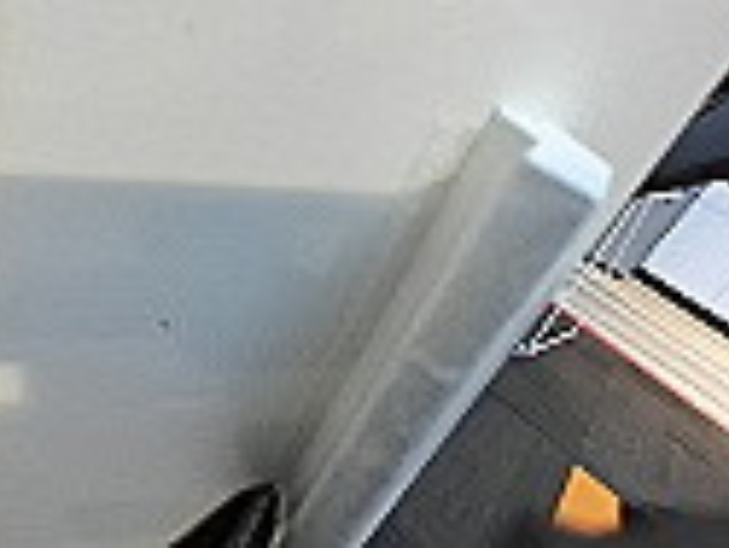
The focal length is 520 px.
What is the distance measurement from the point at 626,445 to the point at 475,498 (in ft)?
2.635

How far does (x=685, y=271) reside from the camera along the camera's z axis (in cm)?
322.2

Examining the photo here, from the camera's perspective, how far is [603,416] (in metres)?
2.054

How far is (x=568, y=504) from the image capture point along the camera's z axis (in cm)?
156.6

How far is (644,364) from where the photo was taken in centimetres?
255.5

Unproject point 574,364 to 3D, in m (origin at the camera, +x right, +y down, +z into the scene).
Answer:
(0.925, 0.400, 2.325)

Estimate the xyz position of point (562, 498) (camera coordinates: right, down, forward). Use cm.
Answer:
(60.5, 68.7, 159.4)

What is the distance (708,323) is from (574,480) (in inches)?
81.78

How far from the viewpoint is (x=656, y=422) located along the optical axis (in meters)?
2.156

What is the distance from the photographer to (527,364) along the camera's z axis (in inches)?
85.78

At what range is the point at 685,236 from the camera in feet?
10.469

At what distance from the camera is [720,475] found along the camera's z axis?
202.9 cm

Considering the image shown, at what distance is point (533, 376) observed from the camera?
6.941 ft

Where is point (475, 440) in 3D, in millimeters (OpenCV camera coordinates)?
(356, 535, 1680)

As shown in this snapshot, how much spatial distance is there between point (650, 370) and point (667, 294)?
3.247 feet

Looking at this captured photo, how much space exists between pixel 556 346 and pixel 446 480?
3.707ft
